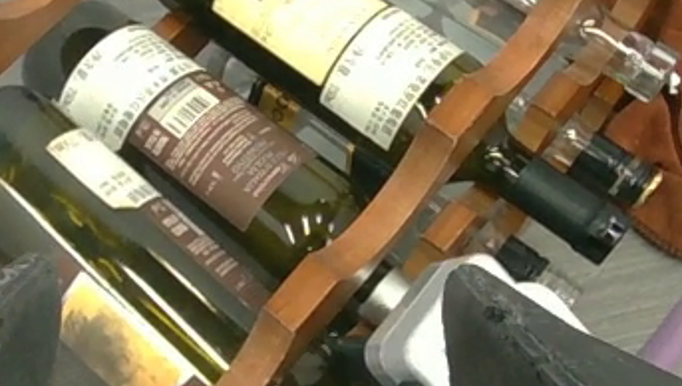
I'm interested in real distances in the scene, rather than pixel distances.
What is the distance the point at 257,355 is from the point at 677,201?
0.36 metres

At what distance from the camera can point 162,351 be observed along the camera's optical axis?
342 millimetres

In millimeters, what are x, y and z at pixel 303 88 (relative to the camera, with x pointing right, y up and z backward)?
(-21, 55, -453)

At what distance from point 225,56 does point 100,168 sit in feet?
0.49

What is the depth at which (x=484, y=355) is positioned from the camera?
11.9 centimetres

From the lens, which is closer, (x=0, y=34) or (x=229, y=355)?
(x=229, y=355)

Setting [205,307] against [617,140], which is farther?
[617,140]

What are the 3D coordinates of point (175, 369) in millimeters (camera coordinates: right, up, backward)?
(-66, -70, -338)

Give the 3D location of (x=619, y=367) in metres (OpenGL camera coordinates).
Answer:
(0.030, -0.019, -0.098)

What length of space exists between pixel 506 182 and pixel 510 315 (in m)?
0.33

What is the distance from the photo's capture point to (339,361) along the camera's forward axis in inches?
13.82

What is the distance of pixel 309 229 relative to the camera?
0.40 m

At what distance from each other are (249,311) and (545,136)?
0.640 ft

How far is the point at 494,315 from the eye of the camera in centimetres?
11.6

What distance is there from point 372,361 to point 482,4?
0.30 metres

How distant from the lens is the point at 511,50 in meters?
0.36

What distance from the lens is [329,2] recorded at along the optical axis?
1.457ft

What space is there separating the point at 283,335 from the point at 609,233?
0.20 m

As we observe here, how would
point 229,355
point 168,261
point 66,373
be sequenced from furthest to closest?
1. point 66,373
2. point 168,261
3. point 229,355

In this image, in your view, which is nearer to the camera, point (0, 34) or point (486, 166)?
point (0, 34)

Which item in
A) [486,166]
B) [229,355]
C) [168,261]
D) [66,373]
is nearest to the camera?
[229,355]

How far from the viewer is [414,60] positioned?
431mm

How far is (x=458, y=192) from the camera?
0.45 m
